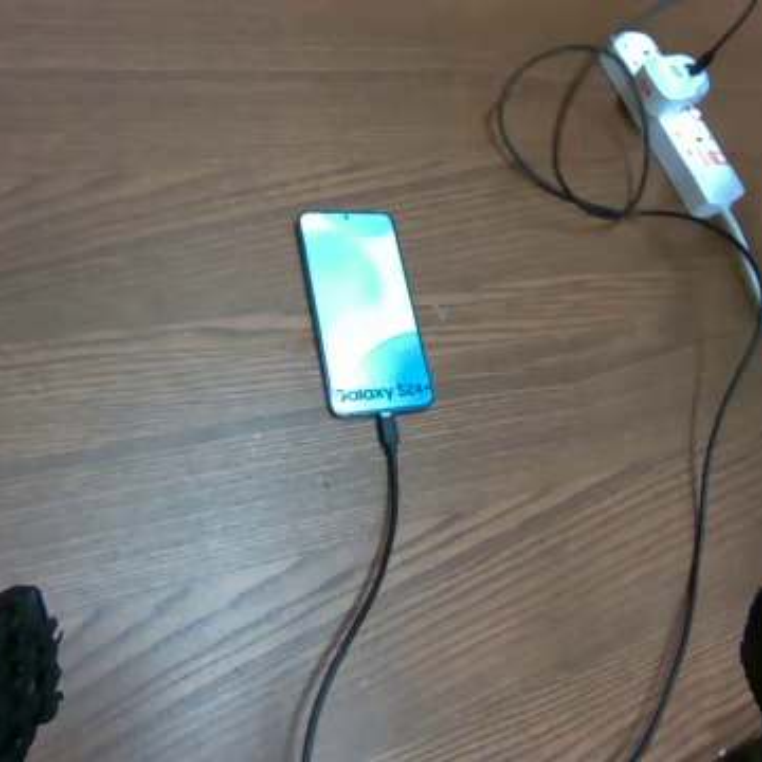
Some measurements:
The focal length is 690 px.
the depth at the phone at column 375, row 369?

476 mm

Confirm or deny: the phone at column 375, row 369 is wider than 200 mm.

nope

